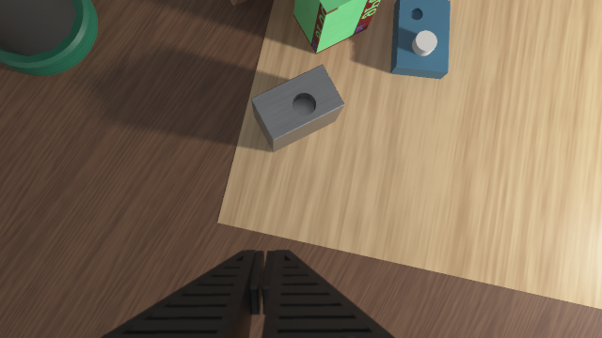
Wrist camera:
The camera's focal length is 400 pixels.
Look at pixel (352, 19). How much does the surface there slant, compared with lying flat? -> 90°
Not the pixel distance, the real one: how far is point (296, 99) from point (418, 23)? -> 13 cm
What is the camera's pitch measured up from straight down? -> 9°
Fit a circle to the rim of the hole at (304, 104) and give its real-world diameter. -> 2 cm
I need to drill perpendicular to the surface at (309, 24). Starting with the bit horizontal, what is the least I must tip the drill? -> 0°
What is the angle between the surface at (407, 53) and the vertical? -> 89°
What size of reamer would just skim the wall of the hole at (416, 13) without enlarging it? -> 1 cm
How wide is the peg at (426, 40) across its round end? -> 2 cm
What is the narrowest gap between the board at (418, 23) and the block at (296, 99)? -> 7 cm
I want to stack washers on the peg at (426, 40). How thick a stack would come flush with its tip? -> 1 cm
